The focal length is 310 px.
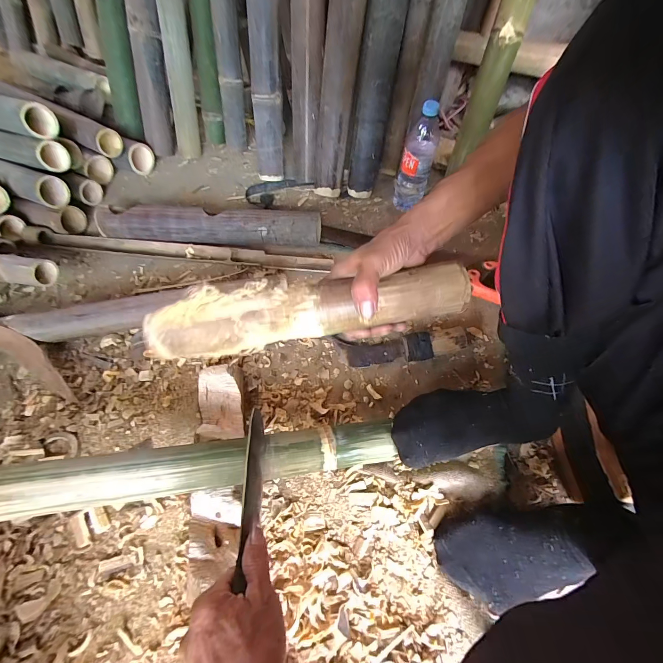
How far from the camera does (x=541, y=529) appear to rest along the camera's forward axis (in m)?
0.376

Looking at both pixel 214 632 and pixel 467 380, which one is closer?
pixel 214 632

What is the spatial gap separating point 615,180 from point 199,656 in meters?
0.453

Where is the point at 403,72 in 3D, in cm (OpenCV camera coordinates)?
(15.8, -57.0, 69.0)

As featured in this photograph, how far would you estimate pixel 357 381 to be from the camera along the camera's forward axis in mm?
557

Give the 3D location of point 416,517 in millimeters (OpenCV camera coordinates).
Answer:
(119, 260, 439)

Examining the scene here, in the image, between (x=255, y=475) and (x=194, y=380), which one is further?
(x=194, y=380)

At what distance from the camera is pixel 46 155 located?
68.0 centimetres

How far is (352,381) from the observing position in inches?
21.94

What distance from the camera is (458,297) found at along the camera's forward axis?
1.092 feet

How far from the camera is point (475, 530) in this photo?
411mm

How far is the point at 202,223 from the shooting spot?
67.3cm

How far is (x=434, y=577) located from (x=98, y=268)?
33.33 inches

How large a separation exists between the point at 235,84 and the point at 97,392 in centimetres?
79.5

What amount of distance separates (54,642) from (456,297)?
61.5 centimetres

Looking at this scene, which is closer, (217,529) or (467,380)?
(217,529)

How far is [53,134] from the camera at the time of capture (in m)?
0.679

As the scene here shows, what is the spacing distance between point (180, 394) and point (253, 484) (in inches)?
9.77

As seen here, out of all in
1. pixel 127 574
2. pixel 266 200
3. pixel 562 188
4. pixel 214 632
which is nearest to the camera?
pixel 562 188

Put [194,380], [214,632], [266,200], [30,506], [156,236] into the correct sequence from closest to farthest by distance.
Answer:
1. [214,632]
2. [30,506]
3. [194,380]
4. [156,236]
5. [266,200]

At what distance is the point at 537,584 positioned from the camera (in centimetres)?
37.8

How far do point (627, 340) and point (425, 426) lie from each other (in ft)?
0.768

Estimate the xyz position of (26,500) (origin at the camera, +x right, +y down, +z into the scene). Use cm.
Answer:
(-34.0, 18.8, 34.9)
